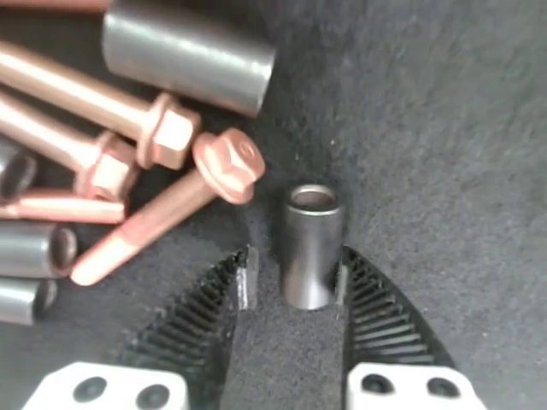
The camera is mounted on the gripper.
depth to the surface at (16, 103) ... 104 mm
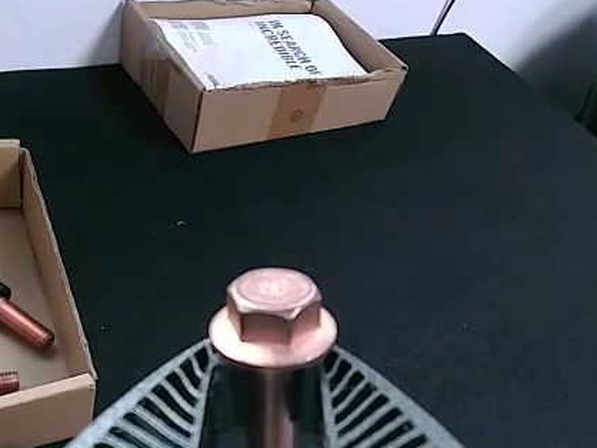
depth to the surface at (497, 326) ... 415 mm
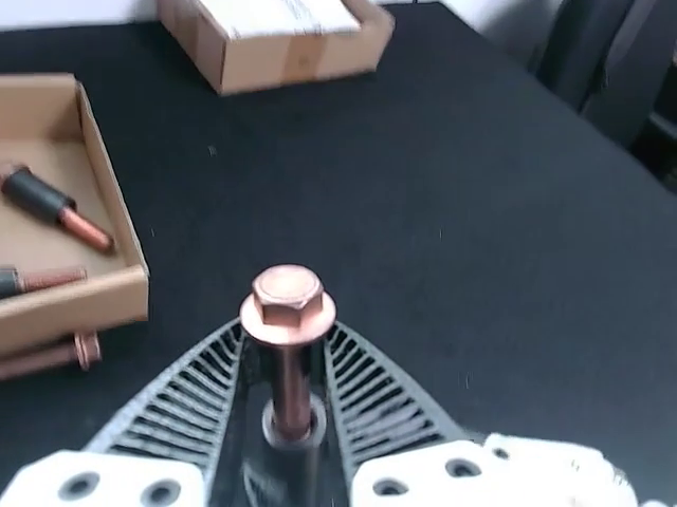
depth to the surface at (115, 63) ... 367 mm
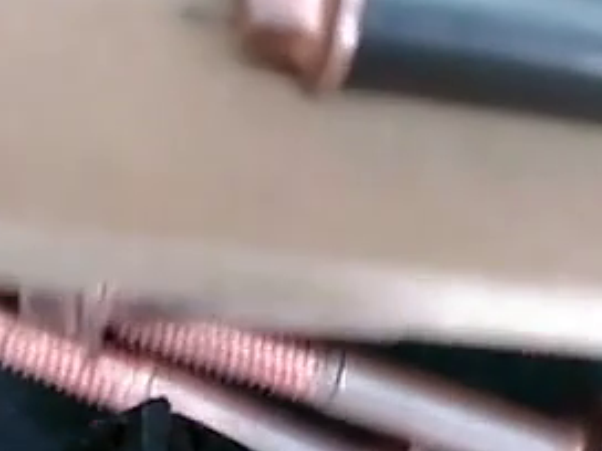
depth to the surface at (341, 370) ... 130 mm
